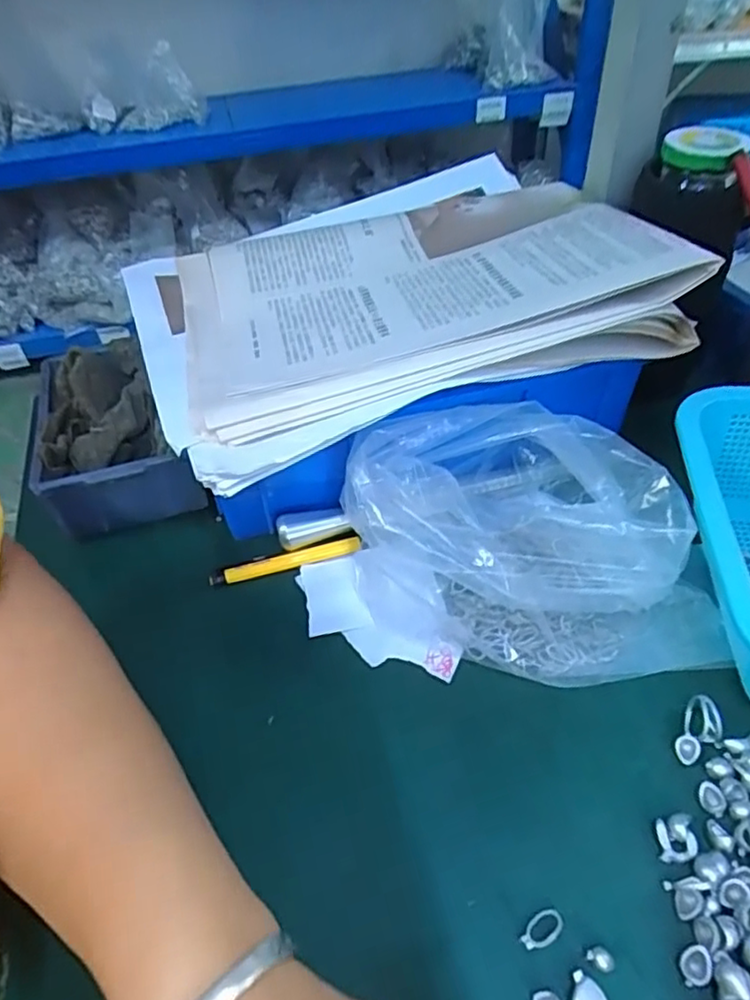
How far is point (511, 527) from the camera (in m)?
0.302
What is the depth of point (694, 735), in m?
0.281
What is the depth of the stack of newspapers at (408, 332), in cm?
39.3
